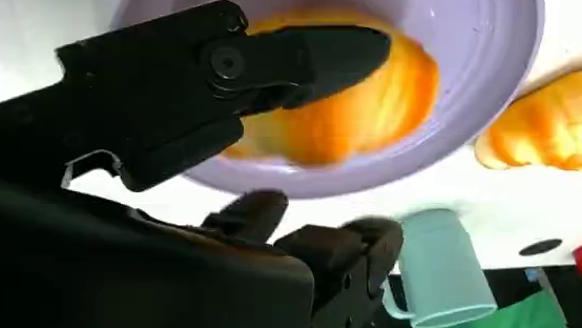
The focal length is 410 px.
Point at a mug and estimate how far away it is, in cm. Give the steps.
Pixel: (447, 291)
Opposite edges: (405, 218), (449, 326)
Size in the image = sqrt((449 - 405)^2 + (326 - 218)^2) = 117 px
Actual size ≈ 11.1 cm
Depth = focal length * actual size / size in the image = 410 * 11.1 / 117 = 38.9 cm
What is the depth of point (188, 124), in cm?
7.6
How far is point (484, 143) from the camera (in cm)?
27.8
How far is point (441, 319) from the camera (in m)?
0.391
